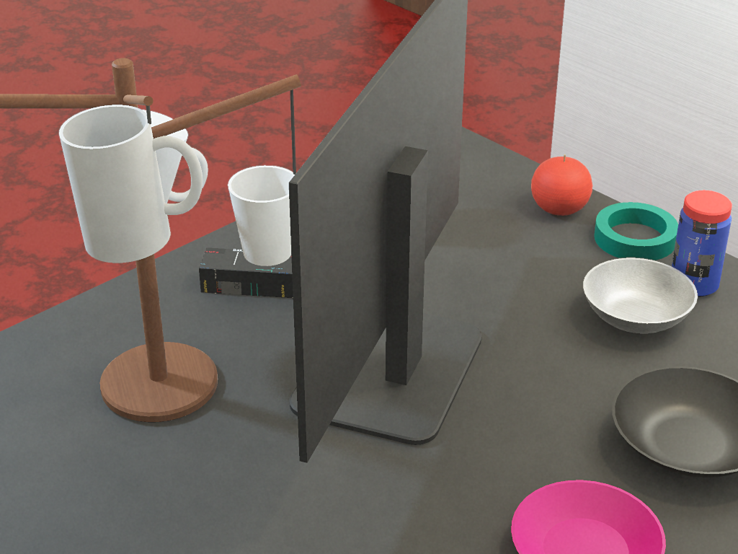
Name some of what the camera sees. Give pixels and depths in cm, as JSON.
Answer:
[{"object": "cup", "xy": [262, 216], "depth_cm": 134.4}, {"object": "bowl", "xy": [639, 294], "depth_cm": 161.5}]

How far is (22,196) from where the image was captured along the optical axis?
3.239 metres

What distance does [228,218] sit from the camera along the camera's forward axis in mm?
3159

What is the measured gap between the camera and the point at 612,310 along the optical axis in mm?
1591

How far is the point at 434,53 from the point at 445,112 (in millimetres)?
108

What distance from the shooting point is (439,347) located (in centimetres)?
152.2

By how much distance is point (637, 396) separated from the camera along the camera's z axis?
56.41 inches

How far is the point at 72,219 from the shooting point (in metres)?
3.153

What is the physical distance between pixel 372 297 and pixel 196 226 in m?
1.820

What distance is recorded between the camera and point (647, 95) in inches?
80.59

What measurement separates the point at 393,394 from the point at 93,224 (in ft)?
1.502

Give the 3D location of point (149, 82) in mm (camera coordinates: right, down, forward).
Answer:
(-626, -554, 3750)

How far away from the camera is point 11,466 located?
1.372m

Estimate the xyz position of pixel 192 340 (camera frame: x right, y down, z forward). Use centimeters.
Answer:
(-20.8, 7.5, 154.8)

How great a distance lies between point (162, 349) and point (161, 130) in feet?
0.879

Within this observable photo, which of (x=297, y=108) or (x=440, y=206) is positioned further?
(x=297, y=108)

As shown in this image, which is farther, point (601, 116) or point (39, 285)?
point (39, 285)
